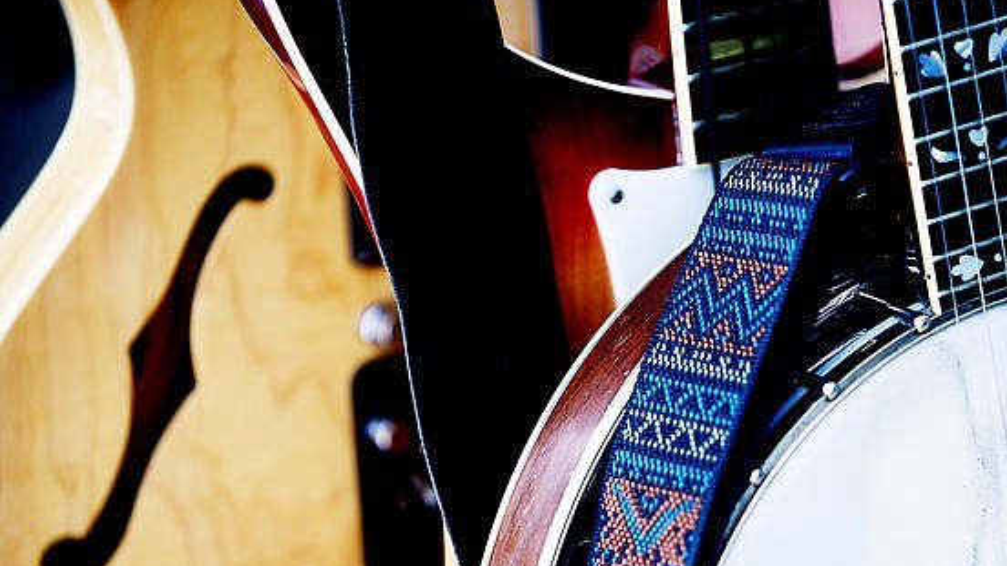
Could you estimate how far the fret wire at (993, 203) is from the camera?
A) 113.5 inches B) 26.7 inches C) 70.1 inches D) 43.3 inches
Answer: B) 26.7 inches
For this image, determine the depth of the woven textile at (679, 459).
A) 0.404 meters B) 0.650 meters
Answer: B) 0.650 meters
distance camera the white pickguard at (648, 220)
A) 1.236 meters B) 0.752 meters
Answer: B) 0.752 meters
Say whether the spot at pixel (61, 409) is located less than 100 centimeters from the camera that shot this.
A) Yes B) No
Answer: A) Yes
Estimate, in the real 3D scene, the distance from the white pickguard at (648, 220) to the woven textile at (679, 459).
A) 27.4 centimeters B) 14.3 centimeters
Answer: B) 14.3 centimeters
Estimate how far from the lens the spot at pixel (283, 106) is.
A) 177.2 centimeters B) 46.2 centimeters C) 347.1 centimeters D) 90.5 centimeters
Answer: D) 90.5 centimeters
